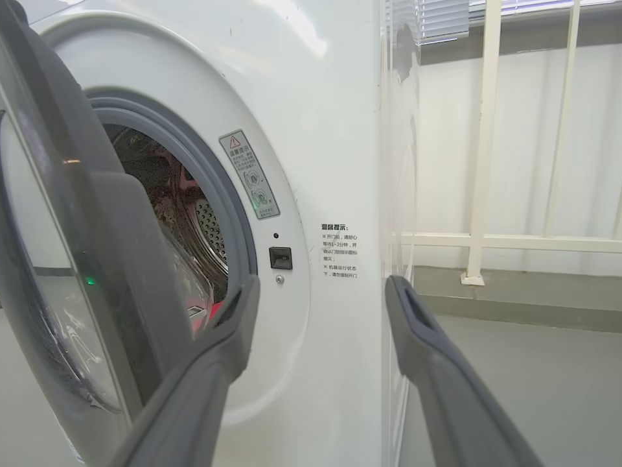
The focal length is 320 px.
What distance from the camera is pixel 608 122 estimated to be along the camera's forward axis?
0.933 metres

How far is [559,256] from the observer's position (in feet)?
3.361

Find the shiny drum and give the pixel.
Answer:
(209, 227)

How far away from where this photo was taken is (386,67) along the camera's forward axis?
8.47 inches

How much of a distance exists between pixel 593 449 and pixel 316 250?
66.0cm

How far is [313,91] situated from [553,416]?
0.750 metres

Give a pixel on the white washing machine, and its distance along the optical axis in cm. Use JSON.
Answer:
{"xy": [320, 130], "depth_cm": 23.2}

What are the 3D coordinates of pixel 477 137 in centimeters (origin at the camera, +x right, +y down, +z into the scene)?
(51.7, -29.6, 100.7)

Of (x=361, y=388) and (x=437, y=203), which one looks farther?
(x=437, y=203)

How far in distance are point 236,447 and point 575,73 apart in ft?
4.116

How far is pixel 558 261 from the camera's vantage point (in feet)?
3.374

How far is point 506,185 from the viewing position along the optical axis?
103.3 cm

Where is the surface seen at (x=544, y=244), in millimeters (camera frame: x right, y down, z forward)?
(735, 33, 988)

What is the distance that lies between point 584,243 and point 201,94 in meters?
1.178

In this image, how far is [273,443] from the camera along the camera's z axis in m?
0.346

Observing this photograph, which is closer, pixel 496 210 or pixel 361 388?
pixel 361 388

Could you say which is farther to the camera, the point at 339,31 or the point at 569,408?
the point at 569,408

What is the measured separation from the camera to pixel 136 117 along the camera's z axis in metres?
0.299

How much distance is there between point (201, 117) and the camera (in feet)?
0.915

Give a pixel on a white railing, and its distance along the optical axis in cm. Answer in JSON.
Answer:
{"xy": [484, 130], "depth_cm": 95.6}
